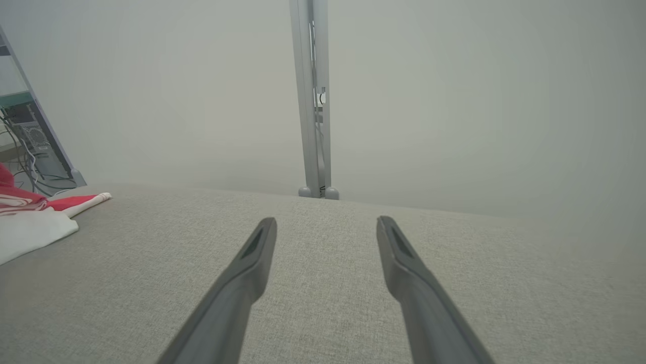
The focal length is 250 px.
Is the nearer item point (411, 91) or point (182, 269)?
point (182, 269)

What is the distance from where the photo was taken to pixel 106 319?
215 millimetres

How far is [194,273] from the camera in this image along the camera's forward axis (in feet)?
0.84

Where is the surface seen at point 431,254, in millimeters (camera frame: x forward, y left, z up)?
(278, -122, -56)

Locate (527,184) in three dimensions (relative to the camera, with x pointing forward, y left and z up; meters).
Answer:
(0.549, -0.464, 0.044)

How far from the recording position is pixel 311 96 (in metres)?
0.59

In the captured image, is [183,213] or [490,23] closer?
[183,213]

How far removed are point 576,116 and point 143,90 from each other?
103.9cm

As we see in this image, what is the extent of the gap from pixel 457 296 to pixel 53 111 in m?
1.29

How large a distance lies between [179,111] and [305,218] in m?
0.59

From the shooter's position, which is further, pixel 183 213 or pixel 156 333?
pixel 183 213

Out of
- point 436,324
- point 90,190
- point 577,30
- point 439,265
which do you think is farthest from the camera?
point 90,190

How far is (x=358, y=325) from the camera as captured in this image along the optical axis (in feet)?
0.66

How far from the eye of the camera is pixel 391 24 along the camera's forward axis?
1.556ft

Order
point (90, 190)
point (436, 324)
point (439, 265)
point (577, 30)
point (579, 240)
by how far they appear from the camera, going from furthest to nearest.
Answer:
point (90, 190) → point (577, 30) → point (579, 240) → point (439, 265) → point (436, 324)

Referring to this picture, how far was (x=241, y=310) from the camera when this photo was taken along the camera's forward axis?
70mm

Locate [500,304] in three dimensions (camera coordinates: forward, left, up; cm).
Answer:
(21.8, -16.0, -8.9)

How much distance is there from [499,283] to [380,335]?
5.38 inches

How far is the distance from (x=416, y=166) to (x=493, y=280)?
15.89 inches

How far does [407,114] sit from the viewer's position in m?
0.55

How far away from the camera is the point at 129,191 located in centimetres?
46.5

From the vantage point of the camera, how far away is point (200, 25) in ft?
1.85

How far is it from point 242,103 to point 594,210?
870mm
